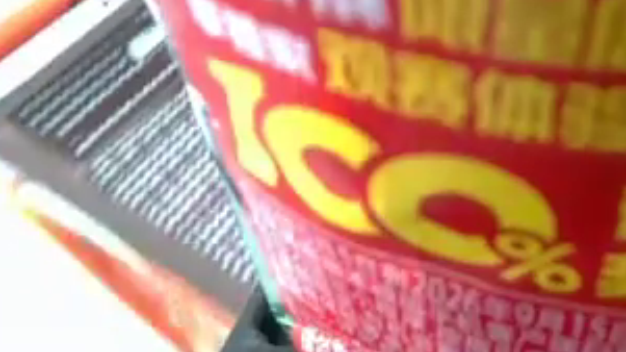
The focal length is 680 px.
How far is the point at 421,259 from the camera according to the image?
0.157 feet

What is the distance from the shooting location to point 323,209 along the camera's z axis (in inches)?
1.95

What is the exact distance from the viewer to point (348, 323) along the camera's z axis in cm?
5.9

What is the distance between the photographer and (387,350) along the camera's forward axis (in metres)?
0.058

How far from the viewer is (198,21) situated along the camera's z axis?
0.045m
